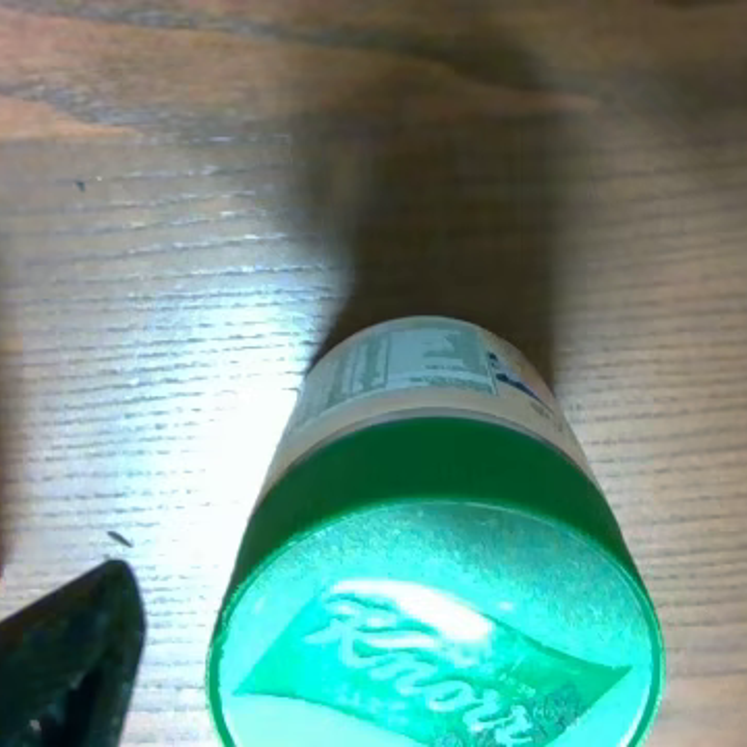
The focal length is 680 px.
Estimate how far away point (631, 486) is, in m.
0.183
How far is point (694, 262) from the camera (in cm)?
16.3
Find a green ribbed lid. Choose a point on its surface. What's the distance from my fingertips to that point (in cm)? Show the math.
Where the fingertips would meet: at (446, 617), depth ≈ 9.5 cm
Green ribbed lid: at (438, 619), depth ≈ 9.1 cm
Forward = object depth − fingertip depth = 9.1 − 9.5 = -0.4 cm
Right of the fingertips ≈ -0.1 cm
Down from the fingertips ≈ -0.1 cm
Total distance = √(forward² + right² + down²) = √((-0.4)² + (-0.1)² + (-0.1)²) = 0.4 cm
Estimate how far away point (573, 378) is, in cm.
17.1
